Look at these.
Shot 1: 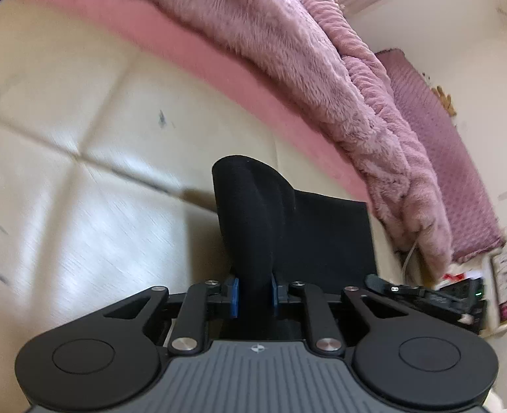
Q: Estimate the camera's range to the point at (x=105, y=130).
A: 150 mm.
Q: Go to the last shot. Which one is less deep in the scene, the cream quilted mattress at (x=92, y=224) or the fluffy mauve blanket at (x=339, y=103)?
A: The cream quilted mattress.
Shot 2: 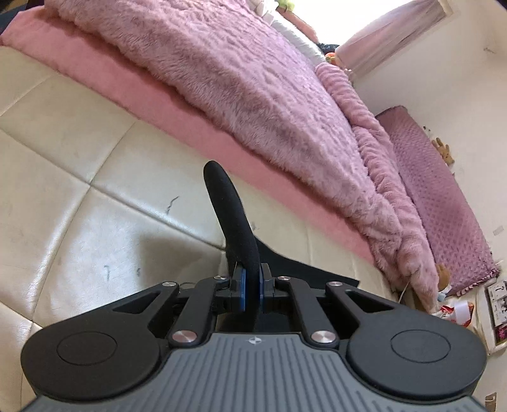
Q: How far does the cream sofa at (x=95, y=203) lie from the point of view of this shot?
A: 222 mm.
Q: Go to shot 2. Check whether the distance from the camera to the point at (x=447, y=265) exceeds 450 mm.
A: Yes.
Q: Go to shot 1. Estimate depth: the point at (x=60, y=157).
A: 120 mm.
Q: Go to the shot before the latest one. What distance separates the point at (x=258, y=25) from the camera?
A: 255 mm.
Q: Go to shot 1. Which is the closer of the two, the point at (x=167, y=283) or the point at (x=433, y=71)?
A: The point at (x=167, y=283).
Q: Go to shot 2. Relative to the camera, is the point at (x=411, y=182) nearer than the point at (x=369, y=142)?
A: No.
